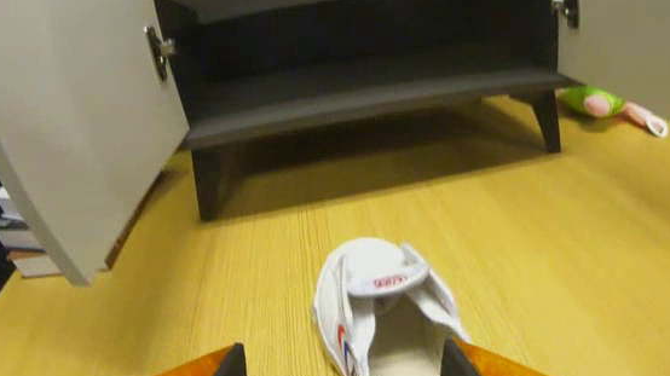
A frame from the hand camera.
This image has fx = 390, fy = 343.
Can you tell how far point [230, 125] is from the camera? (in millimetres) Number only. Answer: 379
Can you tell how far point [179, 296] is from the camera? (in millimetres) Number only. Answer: 339
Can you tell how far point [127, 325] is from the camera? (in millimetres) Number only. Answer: 308
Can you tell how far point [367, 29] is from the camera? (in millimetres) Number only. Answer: 600
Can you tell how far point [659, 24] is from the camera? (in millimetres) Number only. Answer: 222
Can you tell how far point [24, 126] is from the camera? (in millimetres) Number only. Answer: 143
